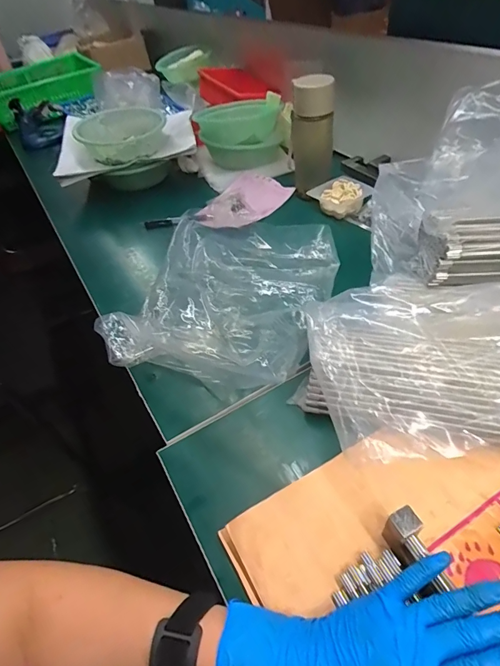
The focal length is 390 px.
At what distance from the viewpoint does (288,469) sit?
401 mm

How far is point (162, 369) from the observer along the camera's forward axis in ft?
1.69

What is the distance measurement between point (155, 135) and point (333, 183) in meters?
0.40

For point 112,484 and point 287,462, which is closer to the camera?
point 287,462

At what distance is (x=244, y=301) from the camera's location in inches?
22.35

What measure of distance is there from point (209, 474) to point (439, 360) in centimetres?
25.4

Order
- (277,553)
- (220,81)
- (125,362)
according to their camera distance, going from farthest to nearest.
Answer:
(220,81) → (125,362) → (277,553)

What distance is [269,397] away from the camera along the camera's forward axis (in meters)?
0.46

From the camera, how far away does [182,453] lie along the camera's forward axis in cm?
42.5

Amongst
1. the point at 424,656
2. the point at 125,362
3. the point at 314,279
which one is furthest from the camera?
the point at 314,279

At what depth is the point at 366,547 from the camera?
34.4cm

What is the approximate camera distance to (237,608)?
0.973 ft

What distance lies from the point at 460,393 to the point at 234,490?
239 millimetres

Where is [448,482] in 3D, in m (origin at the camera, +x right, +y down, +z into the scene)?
(0.186, 0.140, 0.370)

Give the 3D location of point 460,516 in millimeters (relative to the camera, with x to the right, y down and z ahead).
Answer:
(189, 165, 354)

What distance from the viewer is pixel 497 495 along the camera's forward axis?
36.5cm

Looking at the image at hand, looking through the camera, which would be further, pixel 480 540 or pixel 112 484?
pixel 112 484

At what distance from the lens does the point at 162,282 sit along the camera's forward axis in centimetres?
58.8

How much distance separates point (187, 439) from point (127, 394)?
76.6cm

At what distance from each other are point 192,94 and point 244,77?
0.478 feet

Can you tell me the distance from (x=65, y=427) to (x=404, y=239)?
1049 mm

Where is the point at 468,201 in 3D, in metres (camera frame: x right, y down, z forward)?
(0.282, -0.170, 0.510)
